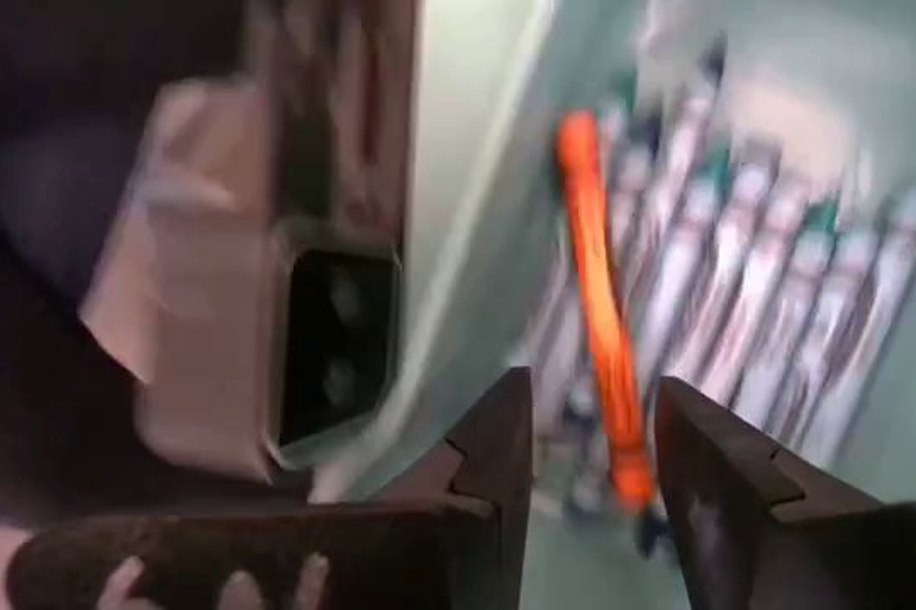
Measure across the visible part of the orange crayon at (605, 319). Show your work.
True span ≈ 9.0 cm
Endpoints: (572, 113), (638, 516)
Span in pixels = √((638 − 572)² + (516 − 113)²) = 408 px
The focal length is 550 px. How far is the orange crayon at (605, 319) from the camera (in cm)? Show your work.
Distance = focal length × true span / span in pixels = 550 × 9.0 / 408 = 12.1 cm
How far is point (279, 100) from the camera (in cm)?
10.6
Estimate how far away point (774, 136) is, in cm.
12.1
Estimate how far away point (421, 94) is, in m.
0.134
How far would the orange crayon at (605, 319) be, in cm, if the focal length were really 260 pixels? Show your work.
Distance = focal length × true span / span in pixels = 260 × 9.0 / 408 = 5.7 cm
